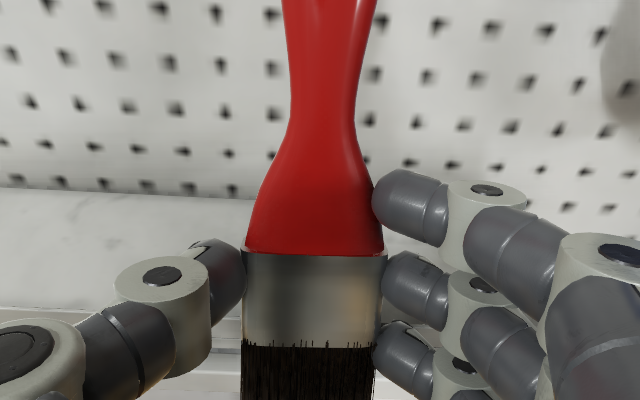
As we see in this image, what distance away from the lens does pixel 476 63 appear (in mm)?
213

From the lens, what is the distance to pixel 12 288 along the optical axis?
206 mm

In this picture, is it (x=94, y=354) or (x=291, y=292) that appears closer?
(x=94, y=354)

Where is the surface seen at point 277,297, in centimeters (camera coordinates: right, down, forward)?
(-1.5, 3.4, 15.1)

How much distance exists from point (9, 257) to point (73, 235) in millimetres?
30

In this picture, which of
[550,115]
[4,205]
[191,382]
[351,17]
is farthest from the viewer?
[191,382]

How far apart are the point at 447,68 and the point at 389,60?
0.03 meters

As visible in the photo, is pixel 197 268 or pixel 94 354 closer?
pixel 94 354

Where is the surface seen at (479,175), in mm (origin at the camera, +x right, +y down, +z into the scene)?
(92, -14, 254)

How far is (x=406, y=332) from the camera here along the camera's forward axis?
160mm

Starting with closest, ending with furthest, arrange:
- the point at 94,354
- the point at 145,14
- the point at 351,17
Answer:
the point at 94,354 < the point at 351,17 < the point at 145,14

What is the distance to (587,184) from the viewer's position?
0.842 feet

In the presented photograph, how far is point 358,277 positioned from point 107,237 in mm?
153

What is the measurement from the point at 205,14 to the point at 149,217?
0.378 ft

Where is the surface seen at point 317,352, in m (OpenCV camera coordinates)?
(-0.001, 0.056, 0.161)

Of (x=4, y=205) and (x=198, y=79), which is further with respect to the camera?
(x=4, y=205)

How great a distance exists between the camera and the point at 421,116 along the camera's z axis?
23.1 cm

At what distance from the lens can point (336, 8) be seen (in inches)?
4.81

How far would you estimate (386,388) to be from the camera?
15.96 inches

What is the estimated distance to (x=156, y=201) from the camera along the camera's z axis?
0.26 meters

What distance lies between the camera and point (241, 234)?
0.24 m

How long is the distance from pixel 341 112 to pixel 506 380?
8.5 centimetres

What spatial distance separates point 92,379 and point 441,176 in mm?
206
